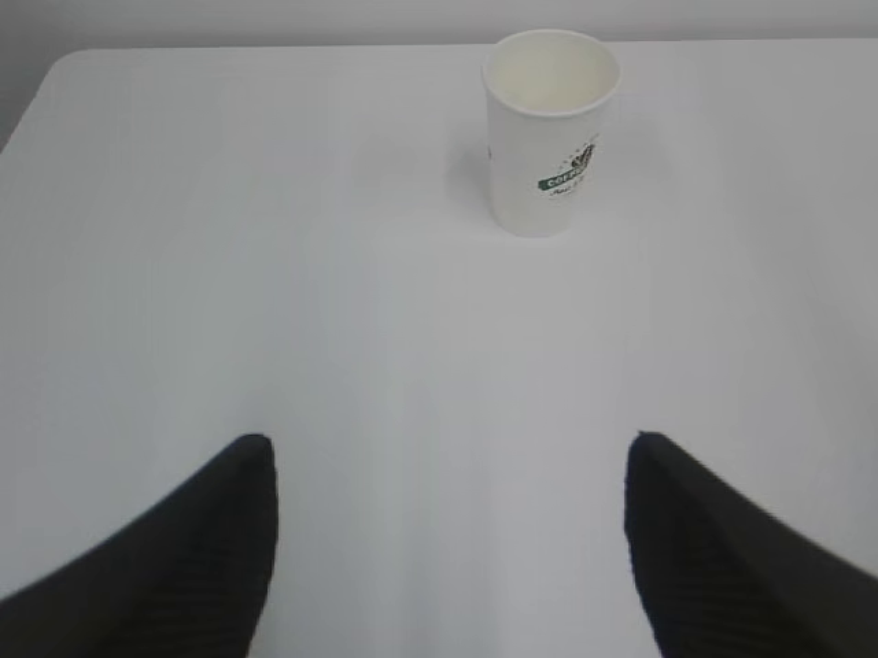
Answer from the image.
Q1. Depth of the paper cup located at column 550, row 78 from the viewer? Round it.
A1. 0.45 m

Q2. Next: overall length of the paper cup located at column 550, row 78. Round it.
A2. 0.13 m

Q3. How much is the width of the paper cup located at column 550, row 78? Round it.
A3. 0.07 m

